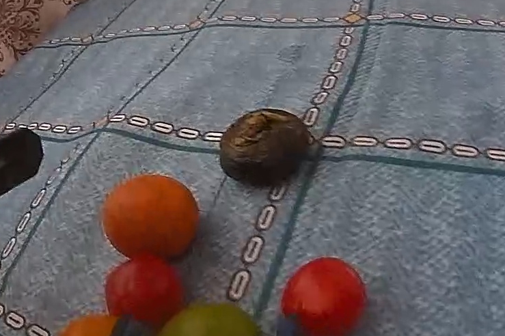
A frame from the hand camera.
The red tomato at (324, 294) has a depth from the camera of 12.1 centimetres.
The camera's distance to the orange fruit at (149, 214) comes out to 15.9 centimetres.
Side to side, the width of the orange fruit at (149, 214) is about 3.9 centimetres.
